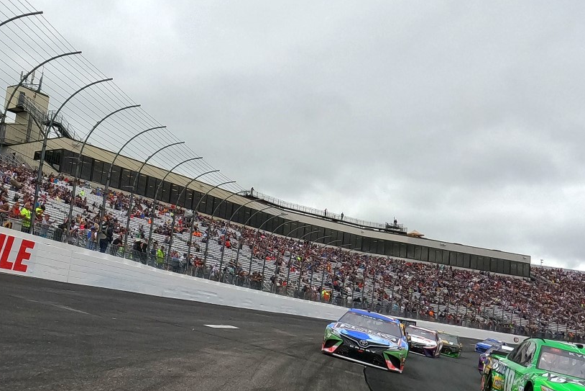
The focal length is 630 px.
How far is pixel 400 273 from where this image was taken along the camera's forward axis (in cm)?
5978

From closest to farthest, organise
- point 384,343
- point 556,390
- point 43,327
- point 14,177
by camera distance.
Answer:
point 556,390, point 43,327, point 384,343, point 14,177

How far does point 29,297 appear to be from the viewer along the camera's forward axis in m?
12.5

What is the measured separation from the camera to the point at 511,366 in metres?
8.34

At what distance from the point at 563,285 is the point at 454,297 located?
1852 centimetres

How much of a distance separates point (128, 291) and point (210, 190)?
30.8 meters

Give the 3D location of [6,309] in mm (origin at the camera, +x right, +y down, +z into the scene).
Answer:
(-4234, 1678, 9411)

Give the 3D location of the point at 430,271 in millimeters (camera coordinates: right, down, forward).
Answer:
(14157, 7795, 64580)

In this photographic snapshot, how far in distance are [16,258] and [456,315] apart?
4158 centimetres

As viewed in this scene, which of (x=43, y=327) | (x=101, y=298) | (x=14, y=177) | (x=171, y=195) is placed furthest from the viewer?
(x=171, y=195)

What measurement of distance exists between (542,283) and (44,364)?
237 feet

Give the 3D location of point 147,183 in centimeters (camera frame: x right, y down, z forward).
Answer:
(-1176, -96, 5103)

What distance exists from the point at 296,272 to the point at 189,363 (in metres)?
39.8

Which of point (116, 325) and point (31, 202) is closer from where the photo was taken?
point (116, 325)

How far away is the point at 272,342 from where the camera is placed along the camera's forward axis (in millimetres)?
13844

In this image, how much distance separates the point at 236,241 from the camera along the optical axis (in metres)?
46.0

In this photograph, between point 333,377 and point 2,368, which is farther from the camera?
point 333,377

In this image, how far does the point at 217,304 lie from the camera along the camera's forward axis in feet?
101

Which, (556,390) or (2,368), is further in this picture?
(556,390)

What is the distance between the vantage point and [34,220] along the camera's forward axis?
72.1ft

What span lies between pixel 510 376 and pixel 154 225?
32.0 metres

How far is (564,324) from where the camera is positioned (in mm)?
57203

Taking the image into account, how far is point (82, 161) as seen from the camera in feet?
143
